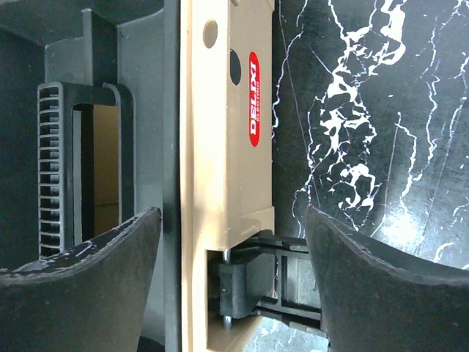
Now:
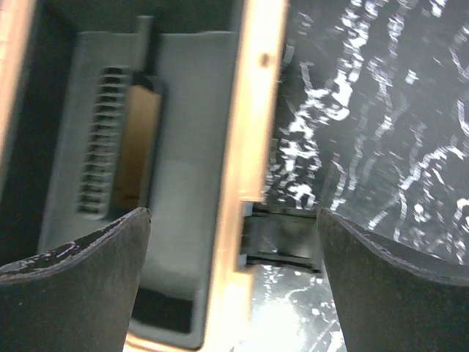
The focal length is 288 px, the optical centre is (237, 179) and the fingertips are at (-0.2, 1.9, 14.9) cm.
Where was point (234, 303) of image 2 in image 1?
out of view
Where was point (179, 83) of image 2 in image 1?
[142, 82]
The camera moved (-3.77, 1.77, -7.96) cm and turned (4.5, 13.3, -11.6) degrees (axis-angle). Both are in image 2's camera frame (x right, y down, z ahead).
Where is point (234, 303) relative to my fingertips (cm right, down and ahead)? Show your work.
Same point in image 1: out of view, so can't triangulate
Estimated depth ~ 19.2 cm
Right of the camera = (x - centre x) * depth / focal length = (234 - 237) * 19.2 / 288 = -0.2 cm
Down from the camera = (y - centre y) * depth / focal length = (303 - 179) * 19.2 / 288 = 8.3 cm
From the fingertips = (right, down, depth) - fingertips = (-0.2, 8.3, 19.2) - (-0.2, 1.9, 14.9) = (0.0, 6.4, 4.3) cm
Between the fingers? no
